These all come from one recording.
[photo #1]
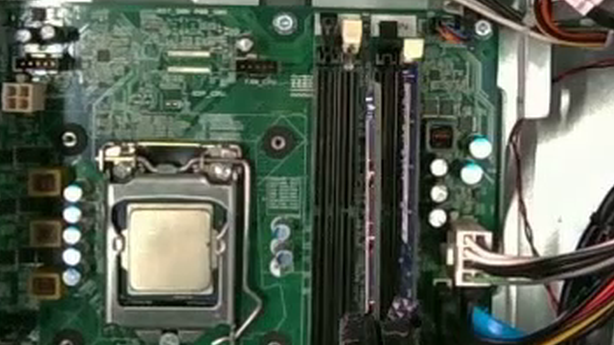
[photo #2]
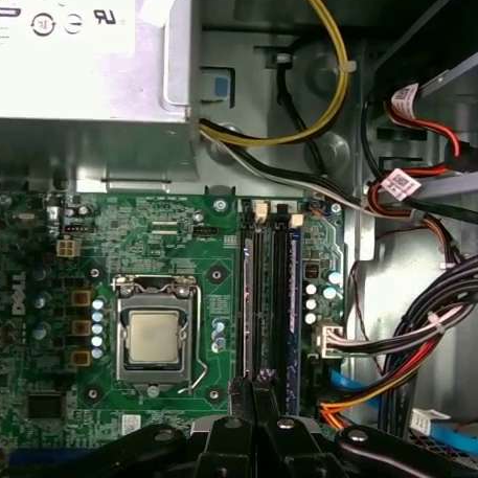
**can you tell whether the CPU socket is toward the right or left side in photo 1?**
left

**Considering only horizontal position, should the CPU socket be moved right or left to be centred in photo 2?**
right

